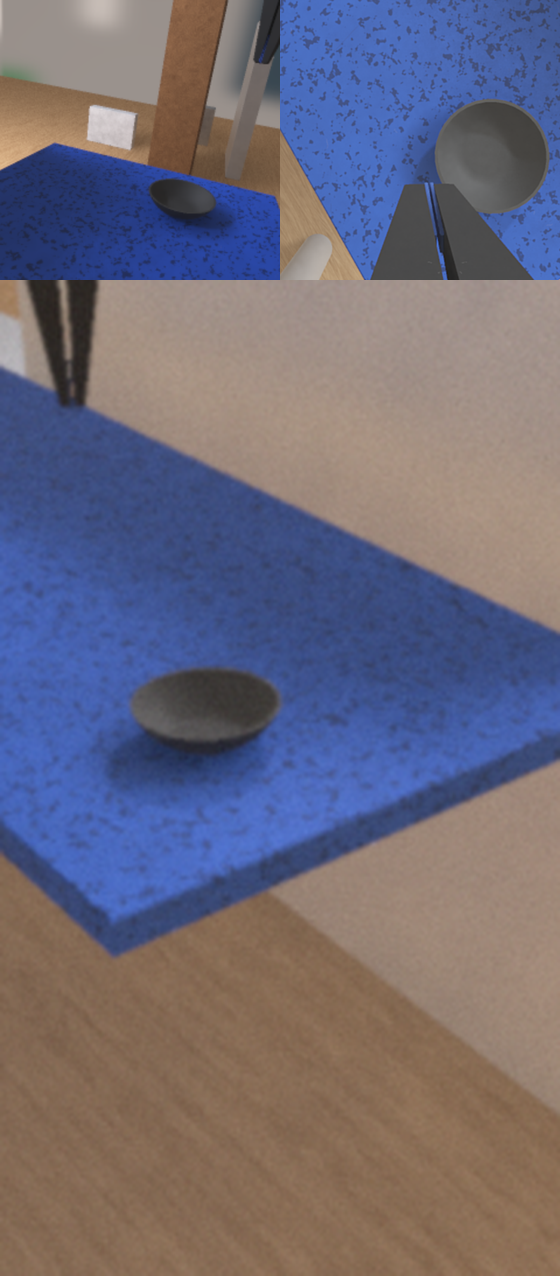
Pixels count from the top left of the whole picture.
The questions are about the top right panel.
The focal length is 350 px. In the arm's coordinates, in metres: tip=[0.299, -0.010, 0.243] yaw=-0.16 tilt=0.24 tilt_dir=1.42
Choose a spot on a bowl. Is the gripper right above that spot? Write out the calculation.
Bowl: pixel (492, 155)
Going straight down, the gripper lands at: (410, 137)
Error right in the picture ≈ 0.086 m
Error up in the picture ≈ -0.019 m
Picture right, in the arm's axes = (cos(yaw), sin(yaw)) = (cos(-0.16), sin(-0.16)) = (0.987, -0.159)
Picture up, in the arm's axes = (-sin(yaw), cos(yaw)) = (0.159, 0.987)
Move = error right · picture right + error up · picture up = 0.086 · (0.987, -0.159) + (-0.019) · (0.159, 0.987) = (0.082, -0.032) m
Goal = tip + move = (0.299, -0.010) + (0.082, -0.032) = (0.381, -0.042) m
Length of the move = √(0.082² + (-0.032)²) = 0.088 m
Lined up (within 0.02 m)? 0.088 ≥ 0.02, so no
